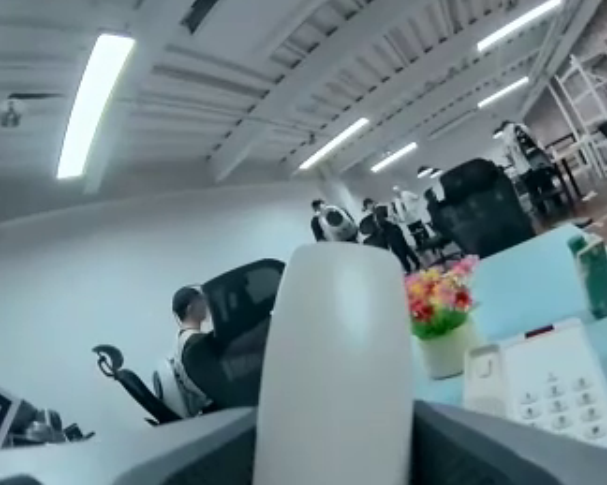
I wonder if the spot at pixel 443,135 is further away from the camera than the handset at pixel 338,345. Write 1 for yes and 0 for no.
1
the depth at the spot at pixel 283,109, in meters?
3.014
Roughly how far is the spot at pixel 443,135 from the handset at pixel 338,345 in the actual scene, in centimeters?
570.1
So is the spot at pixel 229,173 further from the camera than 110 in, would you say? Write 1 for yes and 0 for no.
1
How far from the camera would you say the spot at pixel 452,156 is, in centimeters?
472.9
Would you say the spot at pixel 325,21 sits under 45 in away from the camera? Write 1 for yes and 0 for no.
0
